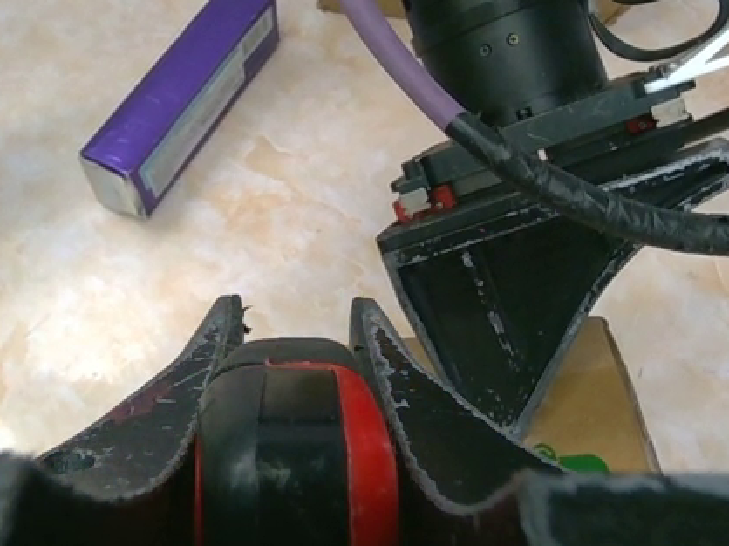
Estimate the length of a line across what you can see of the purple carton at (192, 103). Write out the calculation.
Actual size: about 5.7 cm
Endpoints: (149, 71), (216, 122)
Apparent size = sqrt((216 - 149)^2 + (122 - 71)^2) = 84 px
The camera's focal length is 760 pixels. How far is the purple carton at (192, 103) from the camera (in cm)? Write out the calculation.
Distance = focal length * actual size / apparent size = 760 * 5.7 / 84 = 51.6 cm
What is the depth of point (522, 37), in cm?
22.6
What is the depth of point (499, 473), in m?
0.072
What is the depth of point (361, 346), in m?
0.120
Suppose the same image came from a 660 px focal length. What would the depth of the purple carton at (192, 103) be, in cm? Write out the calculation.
Distance = focal length * actual size / apparent size = 660 * 5.7 / 84 = 44.8 cm
